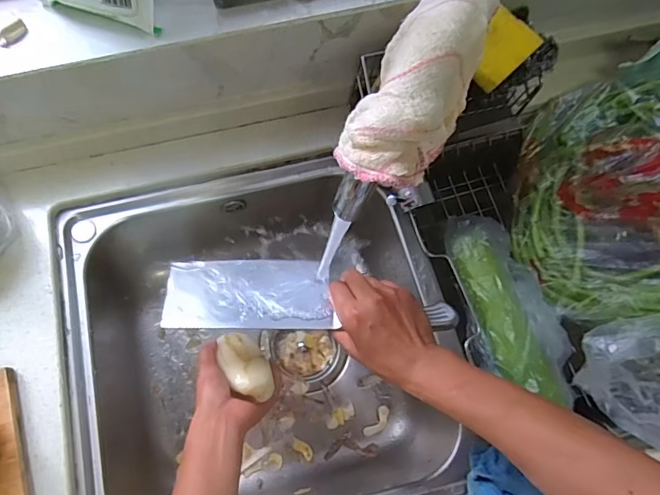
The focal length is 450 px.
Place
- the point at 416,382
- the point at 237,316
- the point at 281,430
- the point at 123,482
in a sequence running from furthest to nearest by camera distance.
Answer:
the point at 281,430 → the point at 123,482 → the point at 237,316 → the point at 416,382

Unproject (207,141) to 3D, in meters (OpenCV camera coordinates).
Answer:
(-0.168, -0.144, 0.594)

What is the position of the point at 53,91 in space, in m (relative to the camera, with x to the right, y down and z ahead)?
(-0.377, -0.212, 0.569)

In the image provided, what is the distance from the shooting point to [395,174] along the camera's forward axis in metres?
0.28

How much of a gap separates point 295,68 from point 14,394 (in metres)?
0.49

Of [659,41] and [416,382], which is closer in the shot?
[416,382]

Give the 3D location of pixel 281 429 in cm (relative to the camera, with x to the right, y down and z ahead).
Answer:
(-7.6, 27.4, 67.4)

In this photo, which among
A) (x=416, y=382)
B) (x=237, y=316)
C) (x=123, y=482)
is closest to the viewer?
(x=416, y=382)

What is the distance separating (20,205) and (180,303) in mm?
285

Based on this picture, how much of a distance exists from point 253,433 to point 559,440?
1.436 feet

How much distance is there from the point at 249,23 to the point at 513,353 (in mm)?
475

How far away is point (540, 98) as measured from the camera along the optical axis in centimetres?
74.6

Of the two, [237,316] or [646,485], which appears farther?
[237,316]

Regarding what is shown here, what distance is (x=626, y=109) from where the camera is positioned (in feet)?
1.95

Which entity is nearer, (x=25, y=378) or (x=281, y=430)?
(x=25, y=378)

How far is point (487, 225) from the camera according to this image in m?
0.62

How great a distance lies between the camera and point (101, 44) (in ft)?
1.50

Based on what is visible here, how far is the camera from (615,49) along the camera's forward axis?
0.66m

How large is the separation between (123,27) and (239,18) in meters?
0.12

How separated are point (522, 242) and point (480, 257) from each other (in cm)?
7.6

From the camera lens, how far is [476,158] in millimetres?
701

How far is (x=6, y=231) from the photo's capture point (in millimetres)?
488

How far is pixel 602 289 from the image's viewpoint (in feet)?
1.81
